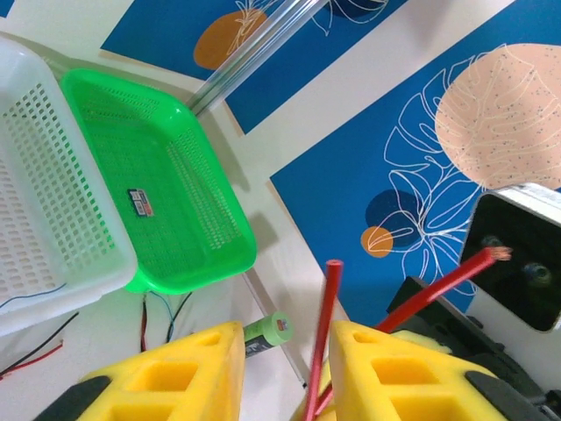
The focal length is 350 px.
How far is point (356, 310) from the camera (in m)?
0.702
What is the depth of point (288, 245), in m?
0.752
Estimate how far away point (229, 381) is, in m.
0.074
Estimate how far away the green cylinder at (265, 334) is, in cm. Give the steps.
Real size ≈ 4.7 cm
Edges: (258, 320), (272, 346)
Size in the image = √((272 − 258)² + (346 − 320)²) = 30 px
Depth = focal length × real size / size in the image = 350 × 4.7 / 30 = 54.8 cm
